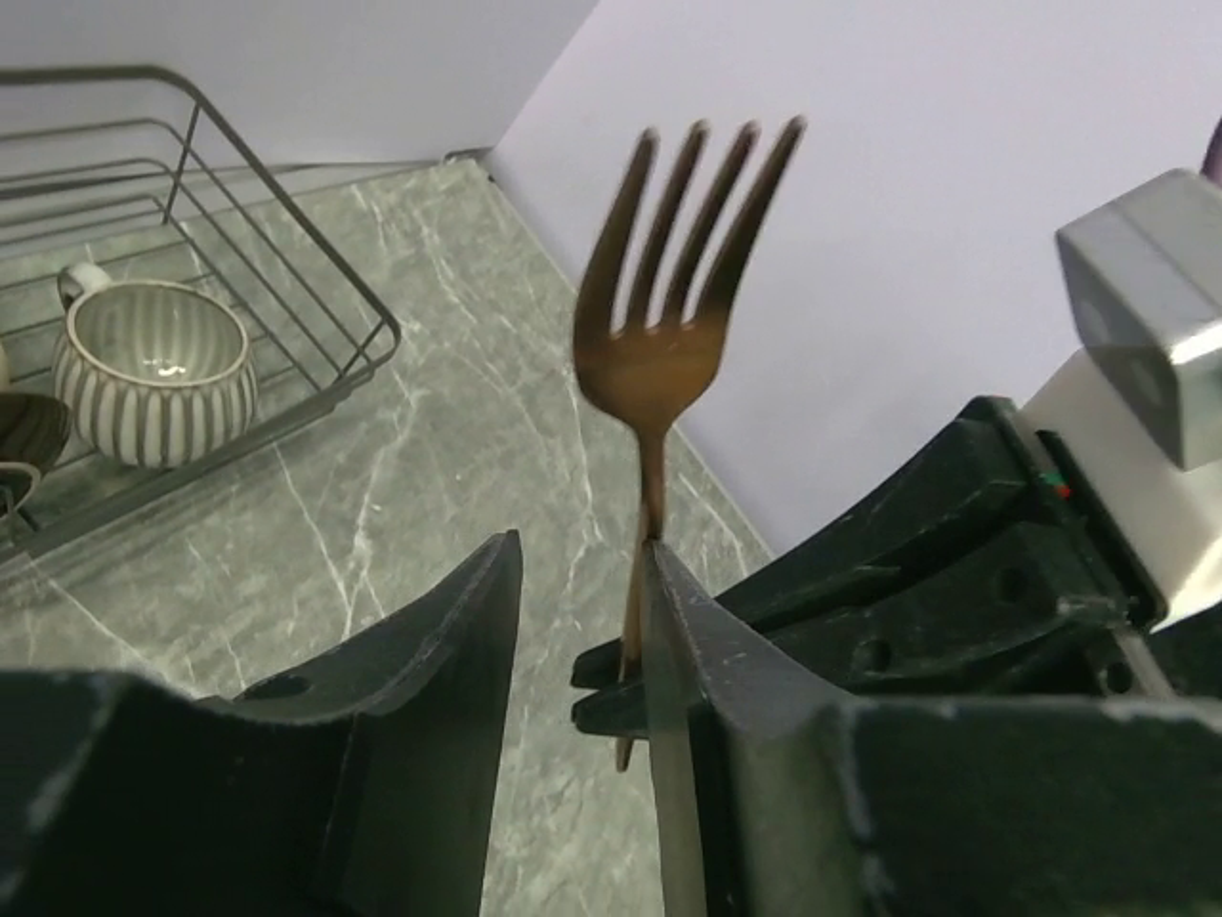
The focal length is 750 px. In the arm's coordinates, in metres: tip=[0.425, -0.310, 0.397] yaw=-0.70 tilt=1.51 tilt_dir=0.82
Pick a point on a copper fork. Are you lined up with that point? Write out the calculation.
Copper fork: at (642, 373)
Going straight down, the gripper lands at: (190, 815)
Gap right in the picture ≈ -0.012 m (as if seen from straight overhead; perspective puts the point's pixel right of the landing spot)
Gap up in the picture ≈ 0.015 m
Picture right, in the arm's axes = (cos(yaw), sin(yaw)) = (cos(-0.70), sin(-0.70)) = (0.765, -0.644)
Picture up, in the arm's axes = (-sin(yaw), cos(yaw)) = (0.644, 0.765)
Move = gap right × picture right + gap up × picture up = -0.012 × (0.765, -0.644) + 0.015 × (0.644, 0.765) = (0.000, 0.019) m
New position = tip + move = (0.425, -0.310) + (0.000, 0.019) = (0.425, -0.291) m
Length of the move = √(0.000² + 0.019²) = 0.019 m
Lined up (within 0.02 m)? 0.019 < 0.02, so yes
